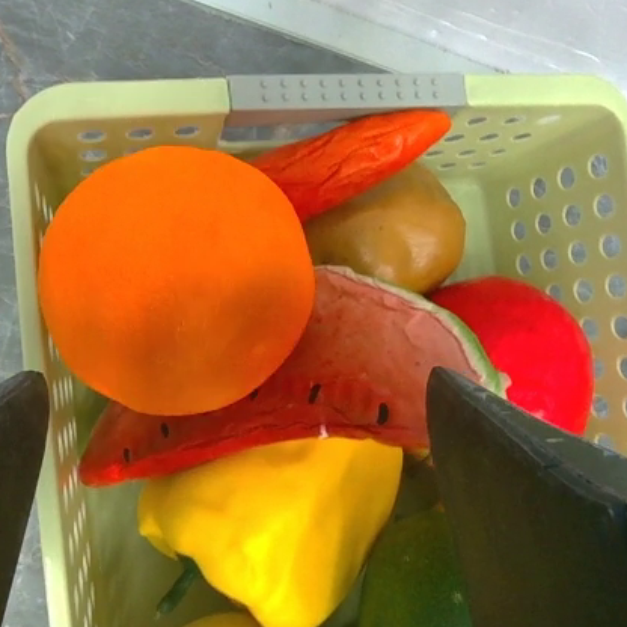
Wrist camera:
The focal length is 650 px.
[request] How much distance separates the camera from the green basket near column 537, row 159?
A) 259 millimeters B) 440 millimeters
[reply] A
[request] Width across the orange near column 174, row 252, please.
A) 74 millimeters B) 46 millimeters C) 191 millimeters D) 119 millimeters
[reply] A
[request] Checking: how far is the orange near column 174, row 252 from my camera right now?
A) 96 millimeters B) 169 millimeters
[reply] B
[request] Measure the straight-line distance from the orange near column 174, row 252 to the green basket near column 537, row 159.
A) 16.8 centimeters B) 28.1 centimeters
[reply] A
